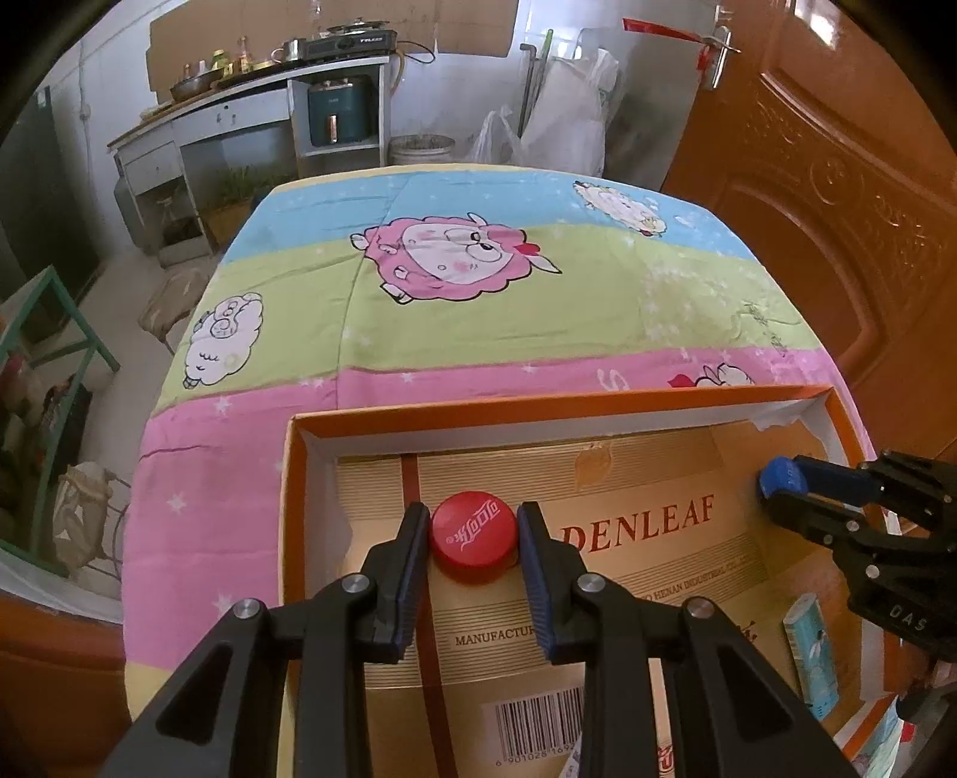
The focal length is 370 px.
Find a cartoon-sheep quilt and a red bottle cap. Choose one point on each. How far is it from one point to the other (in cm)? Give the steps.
Cartoon-sheep quilt: at (479, 312), depth ≈ 19.2 cm
Red bottle cap: at (473, 542), depth ≈ 11.3 cm
Difference across the image ≈ 9.7 cm
Depth difference = 19.2 − 11.3 = 7.9 cm
Straight-line distance = √(difference across the image² + depth difference²) = √(9.7² + 7.9²) = 12.5 cm
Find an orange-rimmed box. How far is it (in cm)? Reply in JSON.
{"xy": [599, 407], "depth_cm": 13.2}
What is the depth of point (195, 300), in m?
0.712
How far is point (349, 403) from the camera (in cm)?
15.3
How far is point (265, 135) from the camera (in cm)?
101.4
